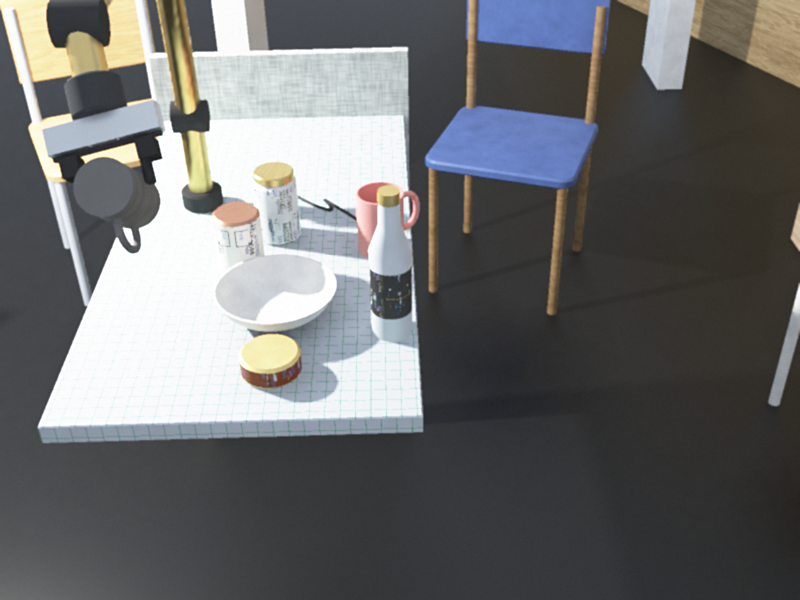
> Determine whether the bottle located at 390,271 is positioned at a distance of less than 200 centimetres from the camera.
Yes
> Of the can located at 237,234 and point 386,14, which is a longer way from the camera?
point 386,14
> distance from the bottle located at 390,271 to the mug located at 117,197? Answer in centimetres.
40
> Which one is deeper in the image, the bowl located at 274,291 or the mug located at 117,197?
bowl
